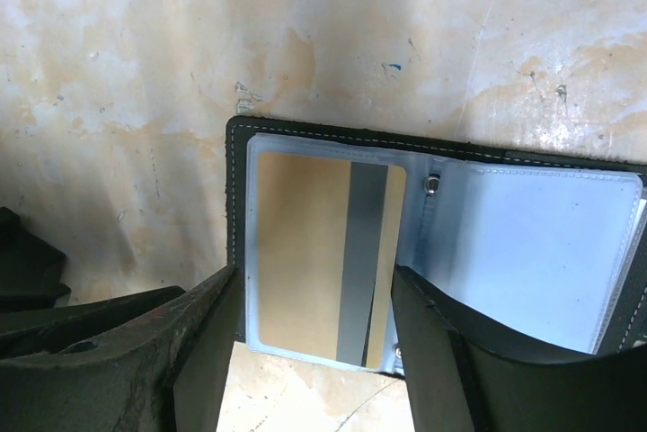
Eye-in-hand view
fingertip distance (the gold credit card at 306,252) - 1 cm
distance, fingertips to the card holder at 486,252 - 6 cm
